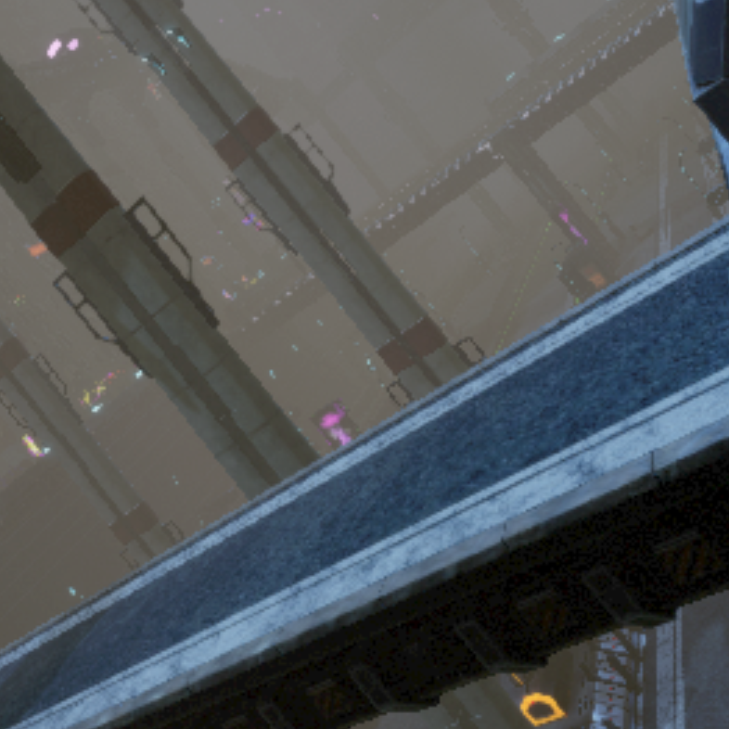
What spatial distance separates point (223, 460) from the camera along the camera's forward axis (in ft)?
70.5

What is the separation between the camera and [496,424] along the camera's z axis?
31.9ft

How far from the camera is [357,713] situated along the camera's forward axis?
1014cm

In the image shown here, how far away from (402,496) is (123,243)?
12.4 meters

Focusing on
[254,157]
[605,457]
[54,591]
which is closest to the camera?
[605,457]

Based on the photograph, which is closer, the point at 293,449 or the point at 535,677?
the point at 293,449

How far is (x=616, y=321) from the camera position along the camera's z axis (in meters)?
10.1

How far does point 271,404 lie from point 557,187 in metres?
48.2

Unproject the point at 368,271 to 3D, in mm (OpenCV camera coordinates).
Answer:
(-70, -3224, 30185)

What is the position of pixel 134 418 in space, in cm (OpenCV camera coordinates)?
(-1625, 367, 6077)

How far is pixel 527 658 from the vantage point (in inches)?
357

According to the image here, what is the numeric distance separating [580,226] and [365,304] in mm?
35675

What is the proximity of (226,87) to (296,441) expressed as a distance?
1395 centimetres

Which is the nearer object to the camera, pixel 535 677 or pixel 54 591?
pixel 535 677

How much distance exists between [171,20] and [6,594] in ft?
103

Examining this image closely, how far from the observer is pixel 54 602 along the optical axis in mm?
47453

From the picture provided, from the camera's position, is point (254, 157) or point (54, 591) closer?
point (254, 157)

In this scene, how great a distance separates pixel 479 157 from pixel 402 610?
5607 cm

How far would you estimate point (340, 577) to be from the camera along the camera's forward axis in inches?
348

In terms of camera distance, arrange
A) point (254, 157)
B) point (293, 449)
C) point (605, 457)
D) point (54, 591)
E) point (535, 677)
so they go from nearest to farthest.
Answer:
point (605, 457) < point (293, 449) < point (535, 677) < point (254, 157) < point (54, 591)

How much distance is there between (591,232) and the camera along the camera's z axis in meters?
65.2

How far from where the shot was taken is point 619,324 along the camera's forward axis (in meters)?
9.95

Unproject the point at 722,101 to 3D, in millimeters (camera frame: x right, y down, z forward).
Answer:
(4027, -3117, 11034)
